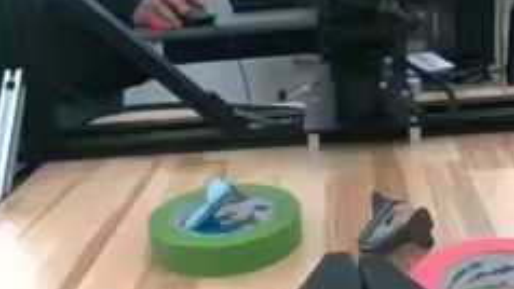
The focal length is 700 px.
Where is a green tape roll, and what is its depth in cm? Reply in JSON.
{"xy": [191, 253], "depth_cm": 50.8}
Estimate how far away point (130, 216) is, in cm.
62.4
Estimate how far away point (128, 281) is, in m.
0.511
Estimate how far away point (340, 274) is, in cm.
9.4
